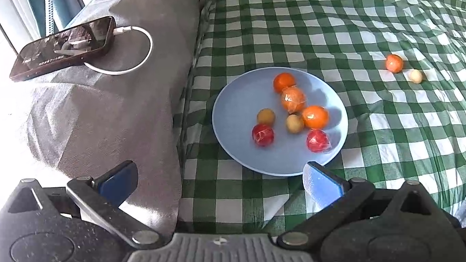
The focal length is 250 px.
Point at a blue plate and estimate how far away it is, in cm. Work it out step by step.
Pixel: (239, 101)
Opposite edges: (212, 111), (347, 132)
Span in the image = √((347 − 212)² + (132 − 111)²) = 137 px
True span ≈ 19.3 cm
Distance from the camera = focal length × true span ÷ span in the image = 250 × 19.3 ÷ 137 = 35.2 cm
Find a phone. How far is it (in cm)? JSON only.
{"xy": [74, 45], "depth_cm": 26.6}
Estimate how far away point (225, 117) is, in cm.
36.2
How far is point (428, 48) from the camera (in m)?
0.43
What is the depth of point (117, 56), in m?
0.28
